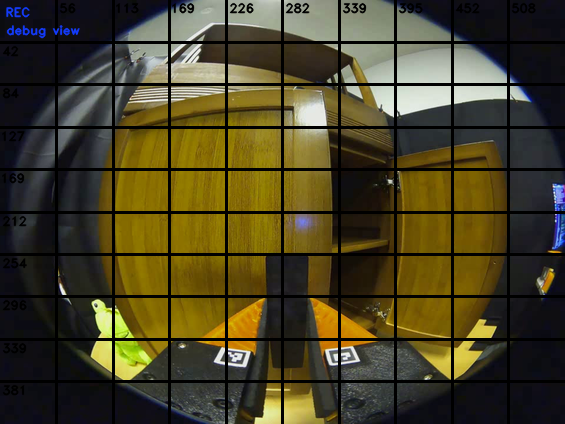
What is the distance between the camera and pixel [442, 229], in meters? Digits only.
0.274
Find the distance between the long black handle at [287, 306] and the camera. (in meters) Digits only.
0.108
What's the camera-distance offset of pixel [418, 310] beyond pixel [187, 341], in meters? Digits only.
0.234
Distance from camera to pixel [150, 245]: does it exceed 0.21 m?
no
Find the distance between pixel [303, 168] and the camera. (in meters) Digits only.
0.160
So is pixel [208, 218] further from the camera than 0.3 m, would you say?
no
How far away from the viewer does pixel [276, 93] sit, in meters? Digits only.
0.161
